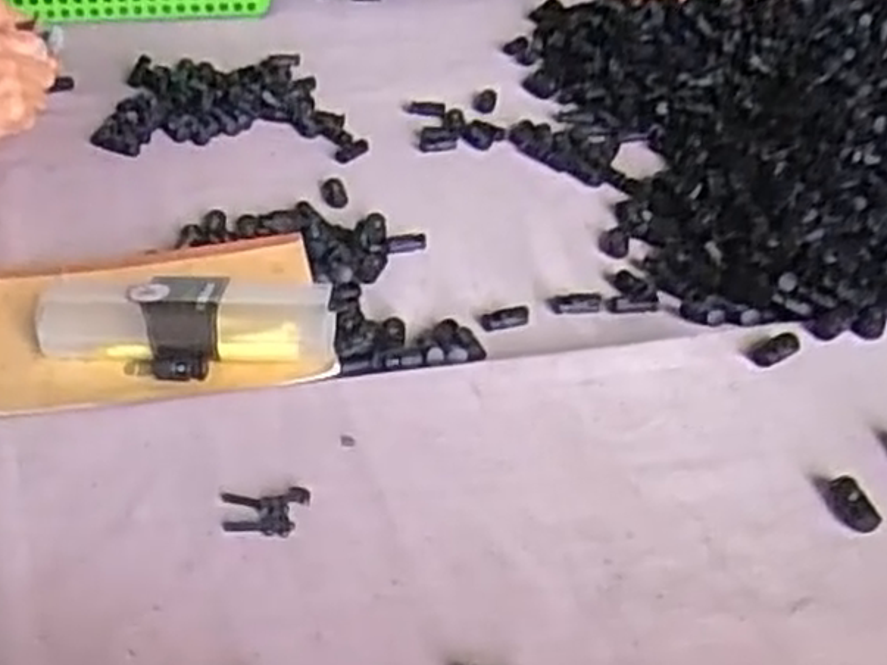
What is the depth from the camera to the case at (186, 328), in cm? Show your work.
Edge pixels: (34, 328), (335, 328)
Actual size across the line of sight ≈ 15.9 cm
Size in the image = 335 − 34 = 301 px
Focal length ≈ 1070 px
Depth = focal length × actual size / size in the image = 1070 × 15.9 / 301 = 56.5 cm
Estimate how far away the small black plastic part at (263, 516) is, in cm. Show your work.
Edge pixels: (220, 500), (311, 494)
Actual size across the line of sight ≈ 4.0 cm
Size in the image = √((311 − 220)² + (500 − 494)²) = 91 px
Depth = focal length × actual size / size in the image = 1070 × 4.0 / 91 = 47.0 cm
